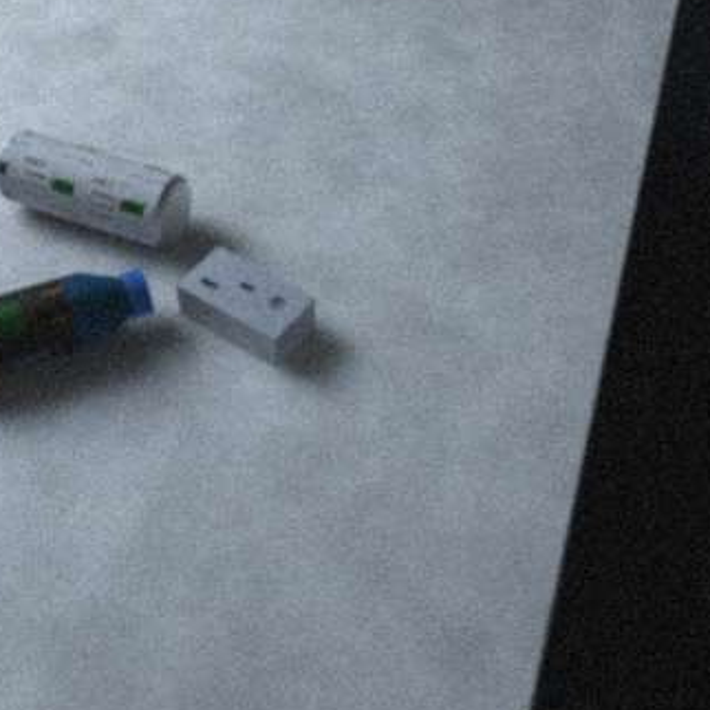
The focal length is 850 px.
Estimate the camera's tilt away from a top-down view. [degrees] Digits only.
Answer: 38
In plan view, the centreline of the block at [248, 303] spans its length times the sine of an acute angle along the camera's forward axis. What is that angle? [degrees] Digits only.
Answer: 33
